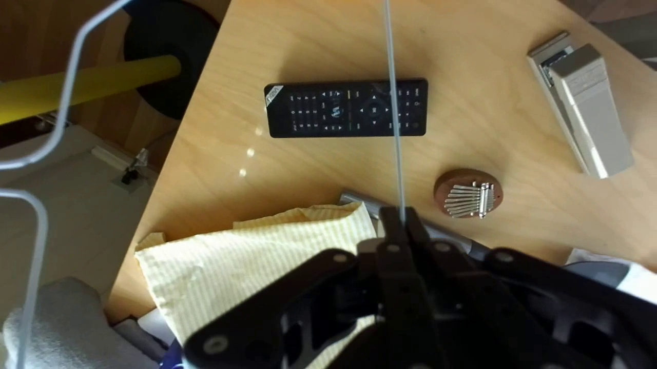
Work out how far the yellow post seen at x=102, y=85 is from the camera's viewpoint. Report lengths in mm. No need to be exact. Looks like 870 millimeters.
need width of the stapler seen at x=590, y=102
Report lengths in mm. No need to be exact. About 56 millimeters across.
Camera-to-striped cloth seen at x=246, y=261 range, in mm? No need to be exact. Roughly 481 millimeters.
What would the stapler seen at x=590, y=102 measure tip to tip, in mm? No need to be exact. 137 millimeters.
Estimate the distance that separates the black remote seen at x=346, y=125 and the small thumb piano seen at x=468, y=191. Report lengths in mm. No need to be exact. Around 147 millimeters, point to point.
